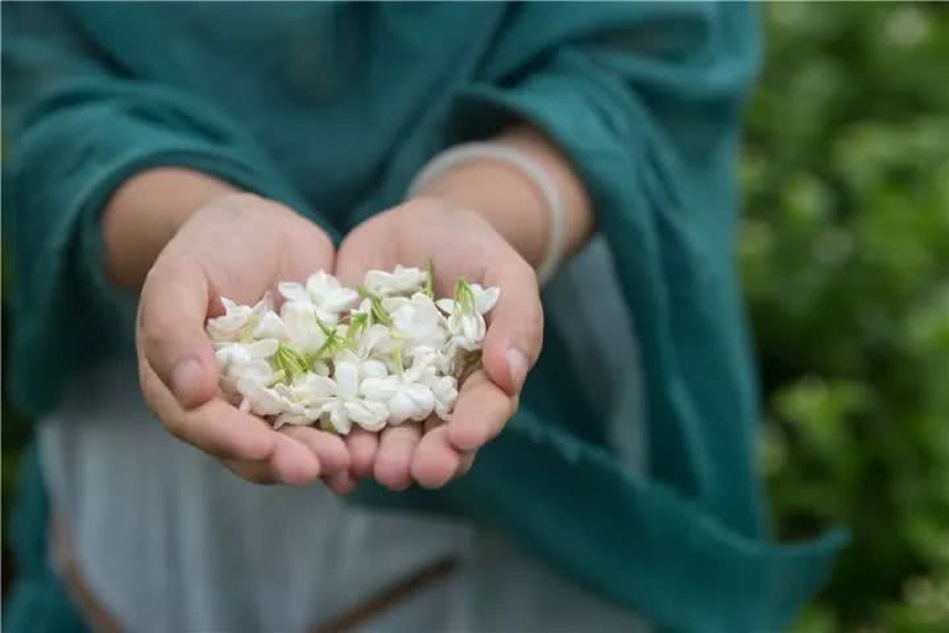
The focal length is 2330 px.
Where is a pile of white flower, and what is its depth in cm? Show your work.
Pixel: (352, 350)
Opposite edges: (218, 363), (484, 334)
Apparent size = √((484 − 218)² + (363 − 334)²) = 268 px
Actual size ≈ 10.5 cm
Distance from the camera = focal length × actual size ÷ apparent size = 2330 × 10.5 ÷ 268 = 91.3 cm
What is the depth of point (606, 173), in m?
1.026
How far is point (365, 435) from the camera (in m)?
0.885
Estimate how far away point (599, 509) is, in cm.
109.7
